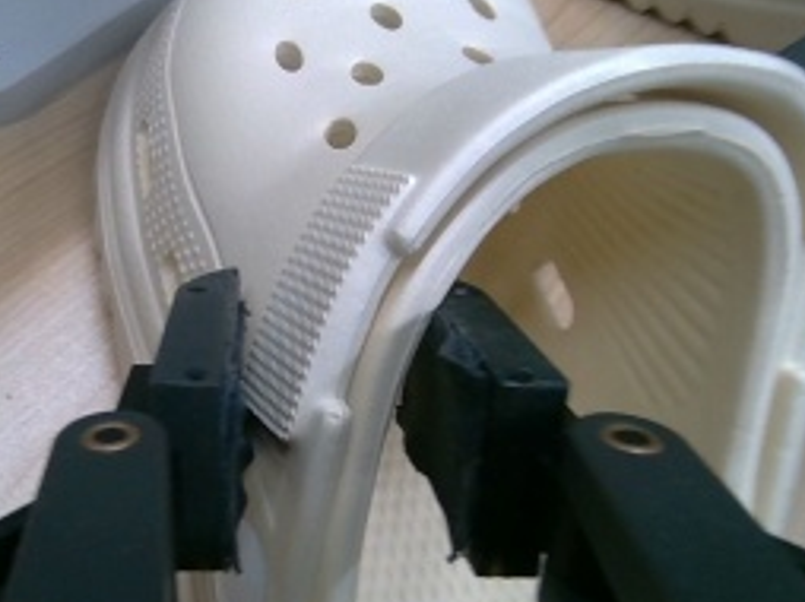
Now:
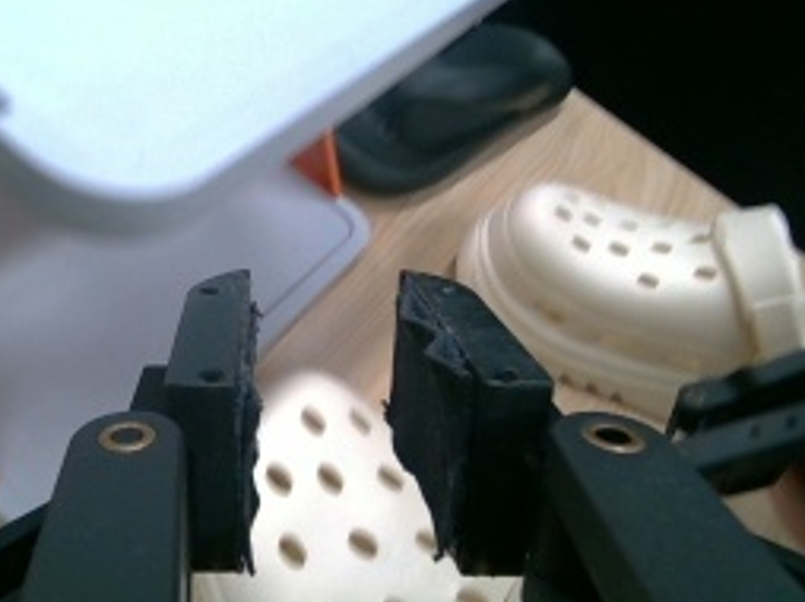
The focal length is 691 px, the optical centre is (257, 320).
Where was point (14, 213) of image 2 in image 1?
out of view
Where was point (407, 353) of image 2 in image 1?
on the gripper
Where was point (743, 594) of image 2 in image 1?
on the gripper
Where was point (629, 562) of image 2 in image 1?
on the gripper
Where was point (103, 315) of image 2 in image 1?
out of view
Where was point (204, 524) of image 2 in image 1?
on the gripper
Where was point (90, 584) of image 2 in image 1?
on the gripper
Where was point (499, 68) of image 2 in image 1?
out of view
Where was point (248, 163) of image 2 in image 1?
out of view
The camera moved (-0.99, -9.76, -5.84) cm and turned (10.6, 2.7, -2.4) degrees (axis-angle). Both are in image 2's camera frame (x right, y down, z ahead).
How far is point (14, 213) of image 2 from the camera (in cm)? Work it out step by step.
In image 1: out of view, so can't triangulate
Depth by eye ~ 31.2 cm
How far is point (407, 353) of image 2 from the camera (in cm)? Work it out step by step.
In image 1: it moves with the camera, so can't triangulate
Depth by eye ~ 9.7 cm
